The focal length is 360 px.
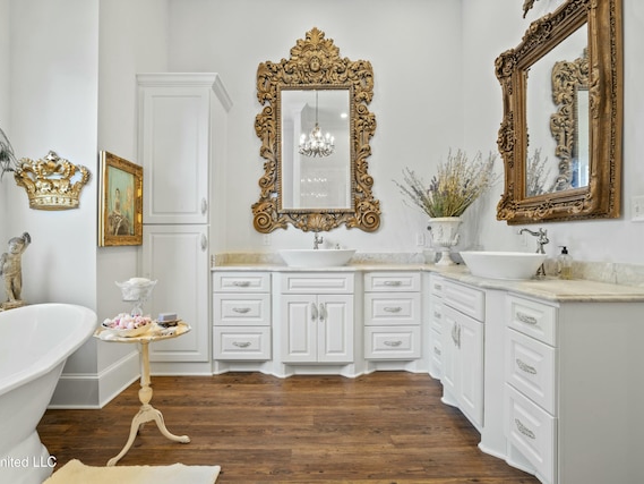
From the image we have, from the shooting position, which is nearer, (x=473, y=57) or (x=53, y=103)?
(x=53, y=103)

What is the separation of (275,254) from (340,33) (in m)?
2.33

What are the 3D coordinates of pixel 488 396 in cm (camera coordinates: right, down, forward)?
(89, 83, 193)

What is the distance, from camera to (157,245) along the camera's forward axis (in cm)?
301

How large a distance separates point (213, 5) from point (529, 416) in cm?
424

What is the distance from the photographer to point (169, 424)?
2207mm

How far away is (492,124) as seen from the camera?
10.2 ft

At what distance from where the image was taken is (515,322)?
1.71 m

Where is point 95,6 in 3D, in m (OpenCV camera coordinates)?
(-1.55, -1.62, 2.44)

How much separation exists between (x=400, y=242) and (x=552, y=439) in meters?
2.33

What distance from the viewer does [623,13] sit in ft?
5.89

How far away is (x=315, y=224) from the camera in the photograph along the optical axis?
3.58m

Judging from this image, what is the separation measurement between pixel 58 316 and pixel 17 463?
832 millimetres

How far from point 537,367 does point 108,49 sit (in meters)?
3.31

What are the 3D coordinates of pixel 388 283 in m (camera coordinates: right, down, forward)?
(0.58, 0.36, 3.10)

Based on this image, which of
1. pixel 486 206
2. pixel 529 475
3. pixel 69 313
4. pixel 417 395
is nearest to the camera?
pixel 529 475

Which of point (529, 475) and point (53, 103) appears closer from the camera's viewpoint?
point (529, 475)

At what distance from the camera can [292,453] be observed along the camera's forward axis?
1.91 metres

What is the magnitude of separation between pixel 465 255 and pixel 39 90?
9.99 feet

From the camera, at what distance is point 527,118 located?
100 inches

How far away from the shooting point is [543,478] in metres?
1.55

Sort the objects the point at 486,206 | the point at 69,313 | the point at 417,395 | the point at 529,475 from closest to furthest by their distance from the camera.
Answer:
the point at 529,475
the point at 69,313
the point at 417,395
the point at 486,206

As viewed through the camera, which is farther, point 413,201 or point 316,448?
point 413,201
